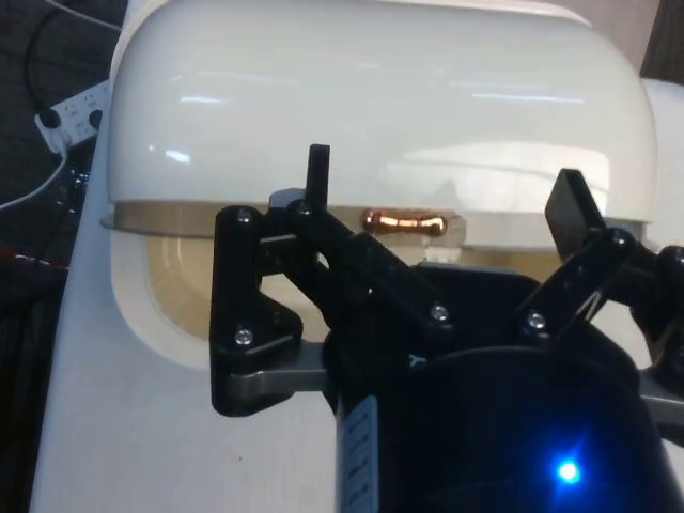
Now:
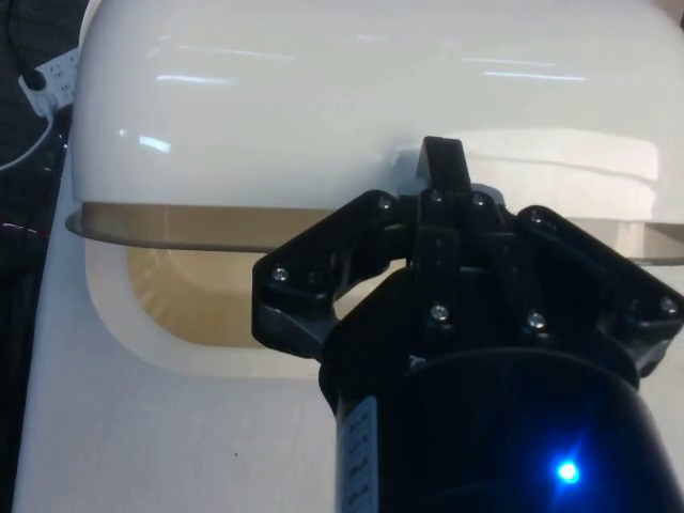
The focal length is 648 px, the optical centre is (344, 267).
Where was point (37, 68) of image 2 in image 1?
[53, 108]
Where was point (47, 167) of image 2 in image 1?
[59, 201]
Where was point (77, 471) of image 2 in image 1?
[90, 474]
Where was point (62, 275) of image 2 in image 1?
[82, 287]
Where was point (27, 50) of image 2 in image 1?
[43, 91]
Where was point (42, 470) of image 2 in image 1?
[57, 473]
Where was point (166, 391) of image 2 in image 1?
[175, 397]
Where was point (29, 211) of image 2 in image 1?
[41, 243]
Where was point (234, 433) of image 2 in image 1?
[238, 437]
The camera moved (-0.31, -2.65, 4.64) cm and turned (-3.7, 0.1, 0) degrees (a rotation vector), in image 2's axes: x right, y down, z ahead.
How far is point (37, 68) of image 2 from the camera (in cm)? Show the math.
In image 1: (53, 108)
Lens distortion: small
With the camera's turn undone = (53, 108) rotated by (3.7, -0.1, 0) degrees = (46, 63)
Shift in x = 46 − 37 = 9 px, too small to triangulate
Depth ≈ 123.8 cm
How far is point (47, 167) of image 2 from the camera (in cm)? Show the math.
In image 1: (59, 201)
Lens distortion: small
With the camera's turn undone = (59, 201) rotated by (3.7, -0.1, 0) degrees = (55, 158)
Shift in y = 158 − 167 = -9 px, too small to triangulate
Depth ≈ 128.8 cm
